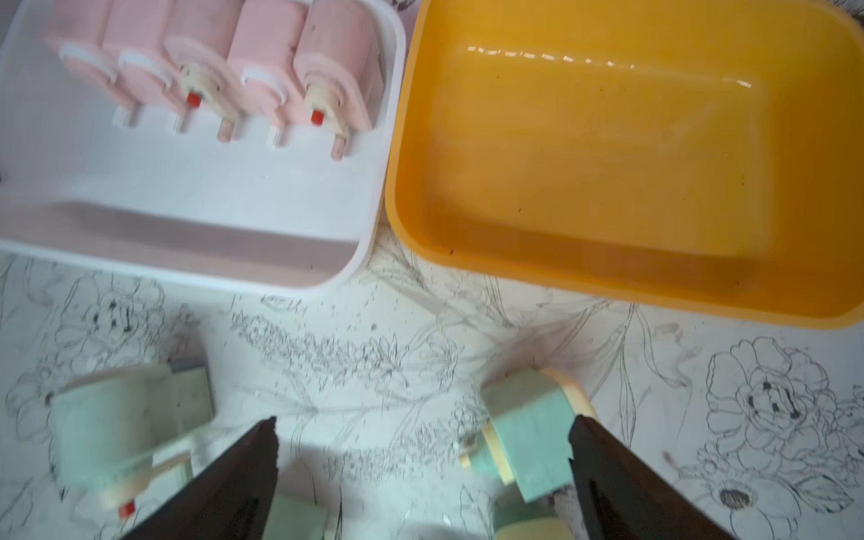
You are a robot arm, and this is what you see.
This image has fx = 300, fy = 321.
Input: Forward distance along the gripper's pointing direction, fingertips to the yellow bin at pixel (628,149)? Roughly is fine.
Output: 25 centimeters
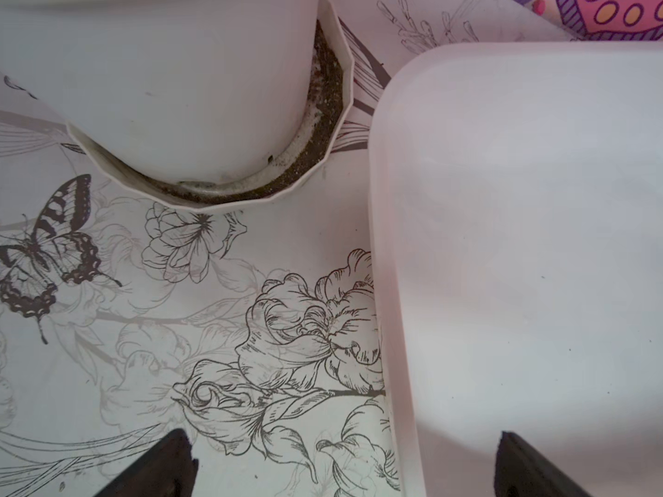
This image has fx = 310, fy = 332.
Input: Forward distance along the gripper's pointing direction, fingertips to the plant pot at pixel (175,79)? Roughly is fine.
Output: 5 centimeters
